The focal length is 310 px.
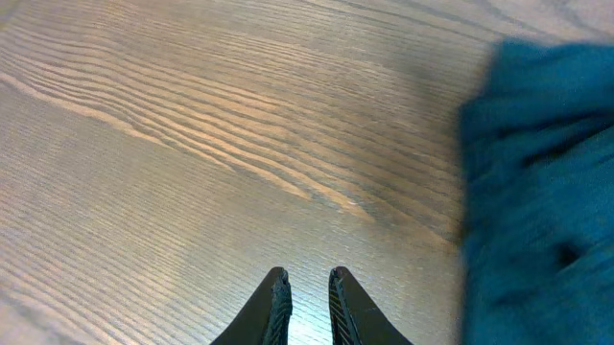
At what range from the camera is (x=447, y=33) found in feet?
0.97

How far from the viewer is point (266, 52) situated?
1.060ft

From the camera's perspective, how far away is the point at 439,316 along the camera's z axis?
0.773 feet

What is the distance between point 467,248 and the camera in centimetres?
24.5

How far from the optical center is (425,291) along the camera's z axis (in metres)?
0.24

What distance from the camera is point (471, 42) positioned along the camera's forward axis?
0.29 metres

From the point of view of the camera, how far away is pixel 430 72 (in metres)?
0.29

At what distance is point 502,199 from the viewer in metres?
0.25

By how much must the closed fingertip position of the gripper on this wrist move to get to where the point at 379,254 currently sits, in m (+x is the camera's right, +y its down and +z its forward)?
(0.058, 0.033, 0.159)

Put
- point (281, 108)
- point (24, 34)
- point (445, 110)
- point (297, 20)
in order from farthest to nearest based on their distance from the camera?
point (24, 34) → point (297, 20) → point (281, 108) → point (445, 110)

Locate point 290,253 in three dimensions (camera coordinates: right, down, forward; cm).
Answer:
(-1.7, 6.8, 26.6)

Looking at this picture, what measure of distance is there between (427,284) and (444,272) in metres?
0.02

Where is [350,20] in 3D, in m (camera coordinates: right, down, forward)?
(0.042, -0.156, 0.317)

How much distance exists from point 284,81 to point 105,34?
9.34 inches

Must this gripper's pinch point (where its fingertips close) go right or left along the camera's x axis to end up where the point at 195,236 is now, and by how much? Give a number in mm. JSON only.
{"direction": "left", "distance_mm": 103}

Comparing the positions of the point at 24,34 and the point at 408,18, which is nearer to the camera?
the point at 408,18

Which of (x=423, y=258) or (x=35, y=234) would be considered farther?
(x=35, y=234)

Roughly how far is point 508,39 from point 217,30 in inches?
11.53

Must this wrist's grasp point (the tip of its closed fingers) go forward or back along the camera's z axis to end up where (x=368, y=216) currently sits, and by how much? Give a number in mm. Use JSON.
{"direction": "forward", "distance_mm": 168}

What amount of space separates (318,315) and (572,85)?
0.951ft

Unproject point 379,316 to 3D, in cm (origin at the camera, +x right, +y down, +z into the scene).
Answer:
(1.5, 3.0, 6.6)

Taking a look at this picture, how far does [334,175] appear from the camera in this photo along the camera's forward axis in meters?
0.28

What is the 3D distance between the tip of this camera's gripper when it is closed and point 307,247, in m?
0.17

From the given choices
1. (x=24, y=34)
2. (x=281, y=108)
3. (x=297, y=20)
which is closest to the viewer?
(x=281, y=108)

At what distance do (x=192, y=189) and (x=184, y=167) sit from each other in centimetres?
2.5

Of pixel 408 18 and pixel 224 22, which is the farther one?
pixel 224 22

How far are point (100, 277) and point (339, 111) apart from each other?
0.890 feet
